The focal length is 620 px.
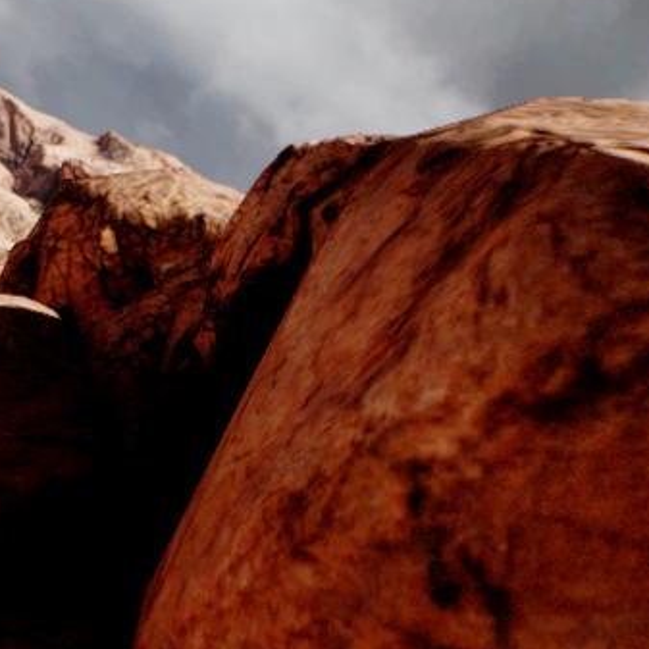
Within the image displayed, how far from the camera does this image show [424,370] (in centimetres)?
428

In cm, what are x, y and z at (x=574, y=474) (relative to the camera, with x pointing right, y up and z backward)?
(138, -84, -335)

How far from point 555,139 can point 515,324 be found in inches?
91.7

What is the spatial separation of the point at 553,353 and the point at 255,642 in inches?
123

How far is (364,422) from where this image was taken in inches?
179

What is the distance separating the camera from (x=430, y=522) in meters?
3.84

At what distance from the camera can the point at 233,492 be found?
20.1 ft

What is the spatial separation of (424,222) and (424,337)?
1901mm

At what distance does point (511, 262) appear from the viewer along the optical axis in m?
4.10

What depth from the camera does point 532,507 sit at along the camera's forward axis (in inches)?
136

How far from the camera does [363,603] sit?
13.2 feet

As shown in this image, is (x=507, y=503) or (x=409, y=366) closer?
(x=507, y=503)

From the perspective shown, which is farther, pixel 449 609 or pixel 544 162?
pixel 544 162

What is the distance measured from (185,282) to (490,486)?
15876 millimetres

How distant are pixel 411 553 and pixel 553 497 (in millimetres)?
1017

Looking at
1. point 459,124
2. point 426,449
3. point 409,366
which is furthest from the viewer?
point 459,124

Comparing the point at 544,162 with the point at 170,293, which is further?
the point at 170,293

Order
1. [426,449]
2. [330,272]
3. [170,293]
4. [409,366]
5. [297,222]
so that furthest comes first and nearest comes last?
[170,293] → [297,222] → [330,272] → [409,366] → [426,449]

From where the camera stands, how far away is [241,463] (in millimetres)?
6514

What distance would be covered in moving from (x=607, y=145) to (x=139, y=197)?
771 inches

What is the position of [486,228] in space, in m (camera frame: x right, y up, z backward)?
(1.18, 0.68, -4.69)

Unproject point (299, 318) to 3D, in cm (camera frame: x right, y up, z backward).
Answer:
(-33, 4, -811)

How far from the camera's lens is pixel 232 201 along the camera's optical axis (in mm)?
23462
